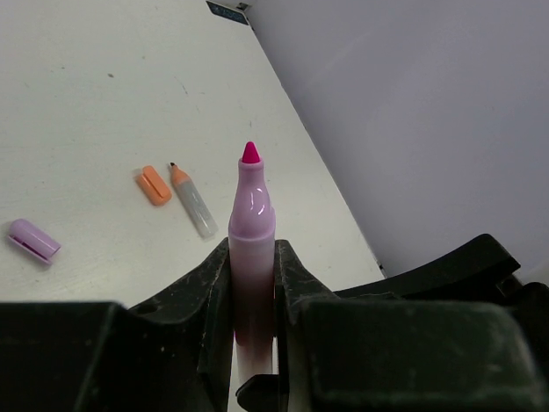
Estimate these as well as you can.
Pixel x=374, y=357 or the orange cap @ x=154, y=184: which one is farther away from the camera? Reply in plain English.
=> The more distant is the orange cap @ x=154, y=184.
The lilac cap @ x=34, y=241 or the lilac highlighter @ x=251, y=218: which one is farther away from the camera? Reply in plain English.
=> The more distant is the lilac cap.
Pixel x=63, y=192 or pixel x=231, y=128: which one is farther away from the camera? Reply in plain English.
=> The more distant is pixel x=231, y=128.
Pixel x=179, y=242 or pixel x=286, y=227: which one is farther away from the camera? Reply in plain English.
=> The more distant is pixel x=286, y=227.
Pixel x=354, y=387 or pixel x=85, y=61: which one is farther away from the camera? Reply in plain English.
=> The more distant is pixel x=85, y=61.
